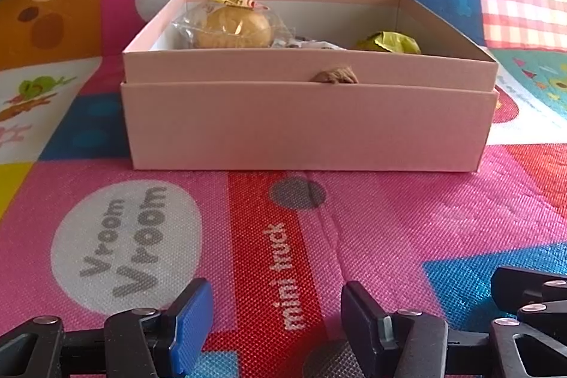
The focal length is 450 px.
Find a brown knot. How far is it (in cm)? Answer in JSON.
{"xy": [336, 76], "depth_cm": 21.0}
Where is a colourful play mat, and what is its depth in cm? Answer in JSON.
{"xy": [423, 222], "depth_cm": 21.0}
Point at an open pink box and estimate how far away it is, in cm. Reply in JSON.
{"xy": [308, 116], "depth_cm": 22.3}
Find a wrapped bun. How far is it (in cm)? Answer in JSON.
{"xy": [234, 29], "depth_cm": 30.2}
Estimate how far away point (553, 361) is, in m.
0.071
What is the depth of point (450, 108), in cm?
22.2
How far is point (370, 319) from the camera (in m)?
0.102
